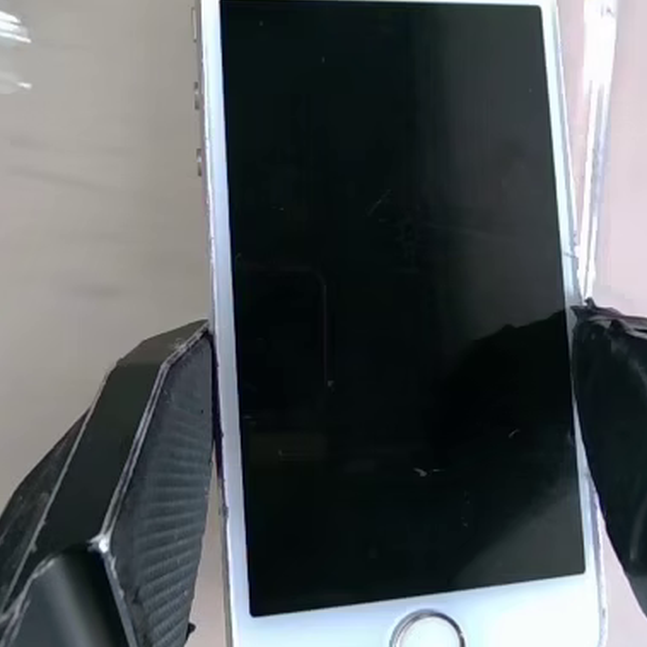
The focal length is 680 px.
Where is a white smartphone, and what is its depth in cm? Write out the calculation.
Position in the image: (388, 301)
Edges: (214, 303), (573, 283)
Size in pixels = √((573 − 214)² + (303 − 283)²) = 360 px
Physical size ≈ 5.4 cm
Distance = focal length × physical size / size in pixels = 680 × 5.4 / 360 = 10.2 cm
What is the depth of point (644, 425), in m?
0.078
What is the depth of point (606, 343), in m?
0.090
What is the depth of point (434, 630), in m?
0.096
